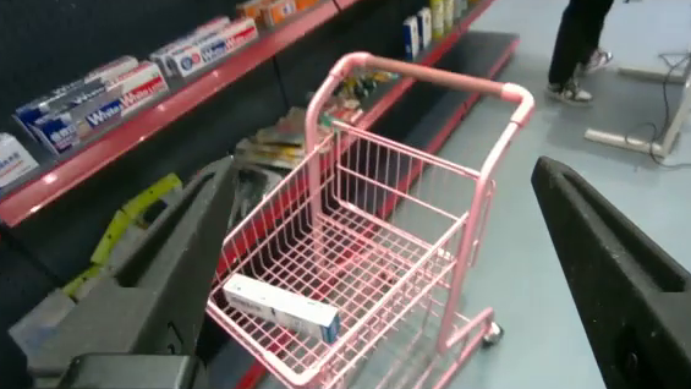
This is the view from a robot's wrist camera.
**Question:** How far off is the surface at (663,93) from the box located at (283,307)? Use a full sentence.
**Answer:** The surface at (663,93) lies at a distance from the box located at (283,307) of about 219 cm.

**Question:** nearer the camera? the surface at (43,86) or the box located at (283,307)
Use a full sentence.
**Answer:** Of the surface at (43,86) and the box located at (283,307), the lower depth value goes to the box located at (283,307).

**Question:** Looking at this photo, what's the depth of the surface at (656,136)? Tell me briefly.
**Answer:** The surface at (656,136) is at a depth of 174 cm.

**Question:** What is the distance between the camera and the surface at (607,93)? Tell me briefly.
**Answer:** The depth at the surface at (607,93) is 200 cm.

